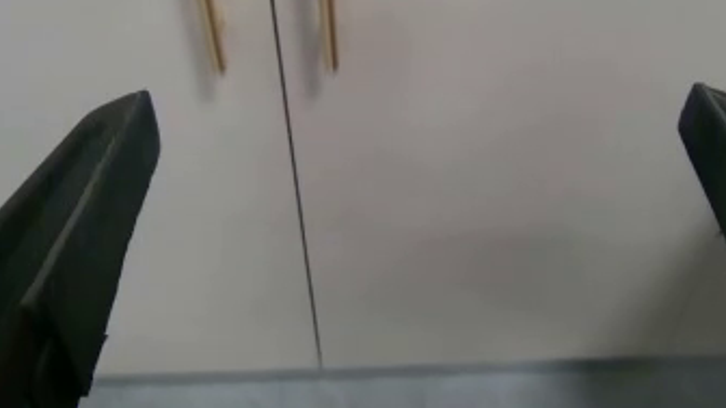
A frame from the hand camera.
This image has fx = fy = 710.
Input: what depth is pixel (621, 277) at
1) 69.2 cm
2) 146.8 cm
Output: 1)
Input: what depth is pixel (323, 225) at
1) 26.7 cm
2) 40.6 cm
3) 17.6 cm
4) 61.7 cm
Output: 4)
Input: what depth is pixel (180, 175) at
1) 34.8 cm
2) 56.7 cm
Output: 2)
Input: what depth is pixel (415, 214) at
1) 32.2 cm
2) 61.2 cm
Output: 2)
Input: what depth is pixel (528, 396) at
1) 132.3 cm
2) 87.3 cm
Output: 2)
